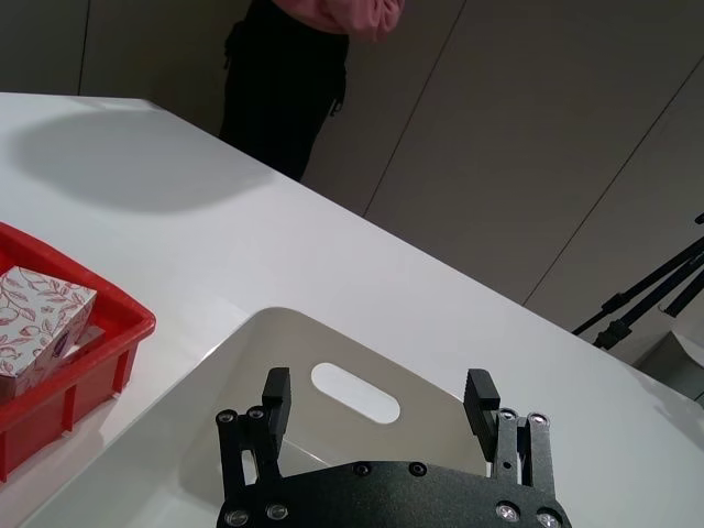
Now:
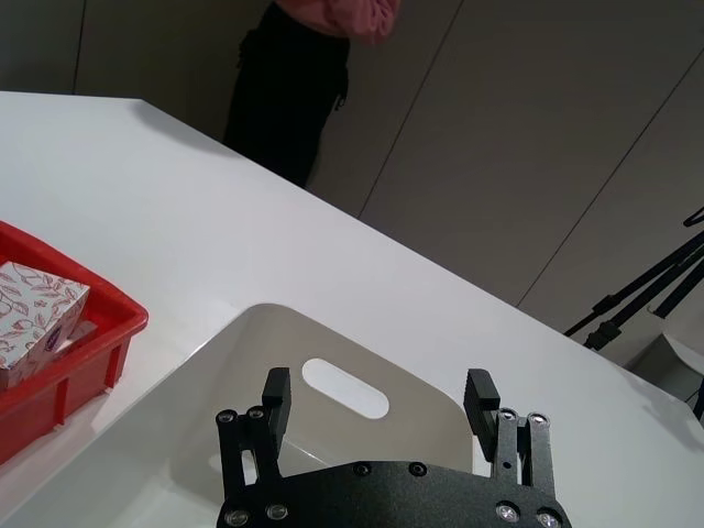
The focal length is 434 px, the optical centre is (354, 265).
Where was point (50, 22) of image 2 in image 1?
[54, 24]
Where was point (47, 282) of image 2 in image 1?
[54, 287]
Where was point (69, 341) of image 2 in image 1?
[77, 346]
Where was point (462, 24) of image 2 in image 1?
[467, 21]
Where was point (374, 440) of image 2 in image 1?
[384, 445]
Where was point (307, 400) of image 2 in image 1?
[315, 405]
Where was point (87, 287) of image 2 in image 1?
[94, 292]
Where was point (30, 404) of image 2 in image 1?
[38, 411]
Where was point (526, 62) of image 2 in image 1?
[532, 58]
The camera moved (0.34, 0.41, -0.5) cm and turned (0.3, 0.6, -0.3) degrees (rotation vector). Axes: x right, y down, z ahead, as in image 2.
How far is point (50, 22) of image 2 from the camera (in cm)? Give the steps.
Same point in image 1: (54, 24)
Lens distortion: small
Corrected for the turn = (54, 24) rotated by (-0.3, -0.6, 0.3) degrees = (49, 24)
Parallax in y = 24 − 22 = 2 px, too small to triangulate
Depth by eye ≈ 120.9 cm
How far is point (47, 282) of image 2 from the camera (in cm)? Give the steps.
Same point in image 1: (54, 287)
Lens distortion: small
Corrected for the turn = (54, 287) rotated by (-0.3, -0.6, 0.3) degrees = (47, 288)
Parallax in y = 288 − 282 = 6 px, too small to triangulate
Depth by eye ≈ 33.4 cm
